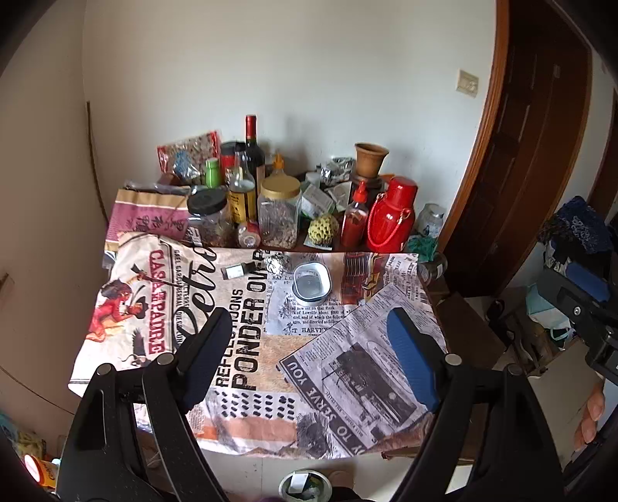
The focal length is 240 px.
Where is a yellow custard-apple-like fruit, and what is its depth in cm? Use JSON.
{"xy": [325, 227], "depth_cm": 56.6}
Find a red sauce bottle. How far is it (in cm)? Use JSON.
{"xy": [355, 220], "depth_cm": 56.4}
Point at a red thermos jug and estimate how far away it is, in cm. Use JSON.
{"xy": [391, 216], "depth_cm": 49.9}
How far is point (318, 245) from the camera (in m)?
0.594
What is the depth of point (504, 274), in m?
1.289
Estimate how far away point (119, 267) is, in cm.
43.4
